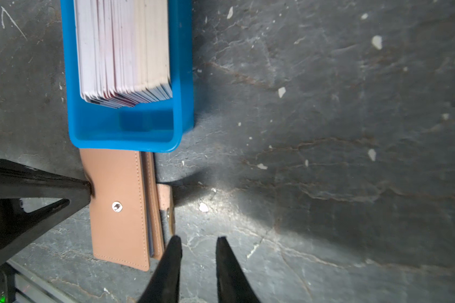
How much space is there between your fingertips and the card holder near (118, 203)?

3.8 inches

Measure the sideways offset of the credit cards from the jaws.

1.8 inches left

Checking: how far is the credit cards from my camera right now?

4.0 inches

